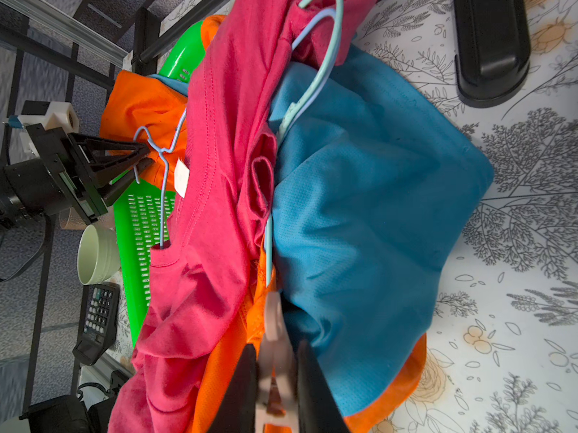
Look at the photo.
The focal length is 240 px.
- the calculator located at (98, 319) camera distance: 50.1 centimeters
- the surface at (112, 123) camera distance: 30.4 centimeters
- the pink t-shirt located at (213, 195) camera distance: 15.2 centimeters
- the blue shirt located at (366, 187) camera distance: 15.9 centimeters
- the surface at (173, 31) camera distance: 45.8 centimeters
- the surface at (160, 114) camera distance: 29.8 centimeters
